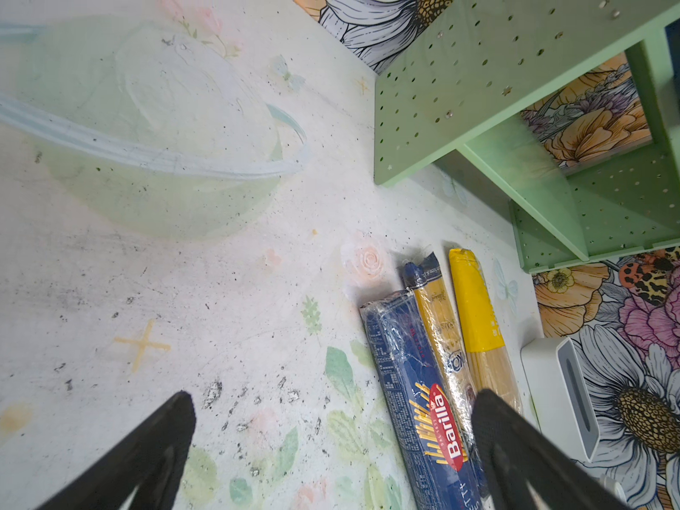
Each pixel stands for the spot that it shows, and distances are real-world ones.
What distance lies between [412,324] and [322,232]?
0.14m

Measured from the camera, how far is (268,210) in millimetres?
280

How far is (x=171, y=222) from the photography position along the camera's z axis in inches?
8.72

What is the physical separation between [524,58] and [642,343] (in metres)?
0.66

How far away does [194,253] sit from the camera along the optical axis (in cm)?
22.8

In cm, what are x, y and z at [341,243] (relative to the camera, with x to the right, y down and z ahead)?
(0.1, -1.3, 33.3)

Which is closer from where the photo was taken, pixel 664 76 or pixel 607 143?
pixel 664 76

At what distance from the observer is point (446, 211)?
0.52 m

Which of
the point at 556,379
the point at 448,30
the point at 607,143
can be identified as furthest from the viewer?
the point at 607,143

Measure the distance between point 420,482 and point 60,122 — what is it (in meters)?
0.42

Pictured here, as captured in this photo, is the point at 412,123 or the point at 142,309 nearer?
the point at 142,309

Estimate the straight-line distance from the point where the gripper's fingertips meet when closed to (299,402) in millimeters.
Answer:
179

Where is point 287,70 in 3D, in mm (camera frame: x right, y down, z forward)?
(-65, -211, 342)

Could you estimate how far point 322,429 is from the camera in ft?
0.86

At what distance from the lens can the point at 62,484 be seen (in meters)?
0.16

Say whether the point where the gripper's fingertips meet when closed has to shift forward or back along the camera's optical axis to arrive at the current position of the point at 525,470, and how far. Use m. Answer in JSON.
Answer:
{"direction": "back", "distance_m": 0.020}

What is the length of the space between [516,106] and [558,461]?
0.28m

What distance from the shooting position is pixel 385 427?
31.1 centimetres

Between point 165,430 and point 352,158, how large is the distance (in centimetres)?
35.3

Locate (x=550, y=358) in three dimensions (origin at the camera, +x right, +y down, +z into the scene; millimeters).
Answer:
(382, 176, 531)

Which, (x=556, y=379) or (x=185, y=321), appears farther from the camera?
(x=556, y=379)

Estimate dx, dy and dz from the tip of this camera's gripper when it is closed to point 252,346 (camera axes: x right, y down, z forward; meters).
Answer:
(-0.071, 0.023, 0.145)

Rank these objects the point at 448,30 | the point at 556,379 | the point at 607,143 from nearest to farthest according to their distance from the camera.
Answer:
the point at 448,30, the point at 556,379, the point at 607,143

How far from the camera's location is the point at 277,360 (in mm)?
252

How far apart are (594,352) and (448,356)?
52.9cm

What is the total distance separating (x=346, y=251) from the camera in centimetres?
33.5

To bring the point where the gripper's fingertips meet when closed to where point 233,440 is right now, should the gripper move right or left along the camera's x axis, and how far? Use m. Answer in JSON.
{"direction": "left", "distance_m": 0.078}
